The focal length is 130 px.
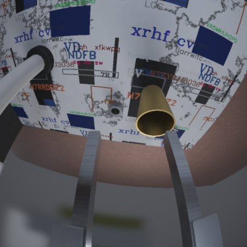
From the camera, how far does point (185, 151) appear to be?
2101mm

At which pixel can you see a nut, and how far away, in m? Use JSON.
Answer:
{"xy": [115, 111], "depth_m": 0.379}

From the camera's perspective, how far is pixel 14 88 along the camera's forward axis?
0.171 meters

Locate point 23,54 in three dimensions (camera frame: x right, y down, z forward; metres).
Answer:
(-0.293, -0.202, 0.244)

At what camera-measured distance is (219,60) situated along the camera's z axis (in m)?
0.218

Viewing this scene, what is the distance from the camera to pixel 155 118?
1.019 feet

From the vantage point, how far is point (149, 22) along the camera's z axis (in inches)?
7.56

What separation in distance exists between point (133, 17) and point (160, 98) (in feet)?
0.595

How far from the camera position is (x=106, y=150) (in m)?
2.294

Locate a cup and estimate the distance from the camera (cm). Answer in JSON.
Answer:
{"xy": [154, 118], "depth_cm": 31.1}

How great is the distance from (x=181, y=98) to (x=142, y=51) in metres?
0.171

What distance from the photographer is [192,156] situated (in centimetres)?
223.9

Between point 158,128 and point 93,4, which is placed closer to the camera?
point 93,4

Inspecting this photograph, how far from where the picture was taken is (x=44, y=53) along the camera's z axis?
23.3cm

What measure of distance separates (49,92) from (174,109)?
39.9 centimetres

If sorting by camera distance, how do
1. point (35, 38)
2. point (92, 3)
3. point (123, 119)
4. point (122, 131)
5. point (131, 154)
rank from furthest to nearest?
point (131, 154)
point (122, 131)
point (123, 119)
point (35, 38)
point (92, 3)

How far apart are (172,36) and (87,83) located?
24.4 cm

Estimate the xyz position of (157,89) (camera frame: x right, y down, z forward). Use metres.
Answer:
(0.083, -0.083, 0.289)
